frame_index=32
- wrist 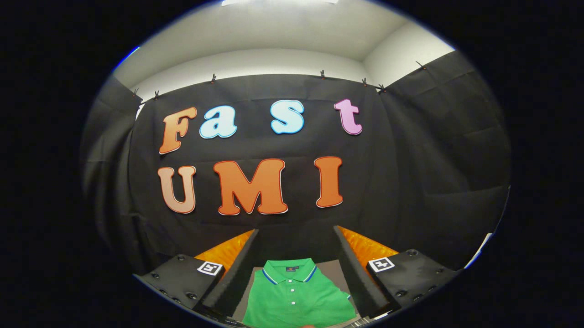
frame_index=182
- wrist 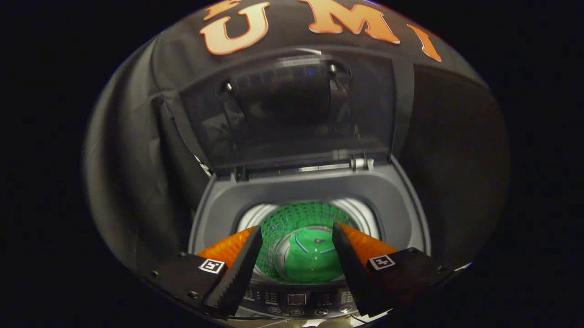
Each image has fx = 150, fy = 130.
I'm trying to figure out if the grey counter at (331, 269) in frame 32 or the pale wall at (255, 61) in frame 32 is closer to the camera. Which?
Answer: grey counter
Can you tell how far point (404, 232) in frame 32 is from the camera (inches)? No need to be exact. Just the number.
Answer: 32
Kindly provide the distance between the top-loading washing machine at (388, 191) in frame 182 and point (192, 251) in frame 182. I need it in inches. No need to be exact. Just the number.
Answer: 14
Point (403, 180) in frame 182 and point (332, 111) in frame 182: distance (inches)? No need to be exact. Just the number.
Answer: 7
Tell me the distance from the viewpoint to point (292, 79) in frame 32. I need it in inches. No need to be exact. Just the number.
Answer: 34
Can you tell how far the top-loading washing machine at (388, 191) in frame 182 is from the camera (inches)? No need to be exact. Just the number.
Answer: 9
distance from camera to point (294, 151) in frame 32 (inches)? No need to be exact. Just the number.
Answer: 31
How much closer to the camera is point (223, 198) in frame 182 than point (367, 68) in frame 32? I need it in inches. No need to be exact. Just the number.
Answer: 47
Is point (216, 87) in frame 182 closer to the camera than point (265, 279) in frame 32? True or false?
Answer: True.
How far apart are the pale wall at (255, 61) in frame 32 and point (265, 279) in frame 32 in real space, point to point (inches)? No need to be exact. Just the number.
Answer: 75
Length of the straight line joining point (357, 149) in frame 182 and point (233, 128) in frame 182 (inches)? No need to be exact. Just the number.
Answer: 9
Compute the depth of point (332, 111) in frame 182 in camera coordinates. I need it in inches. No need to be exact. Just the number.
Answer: 8
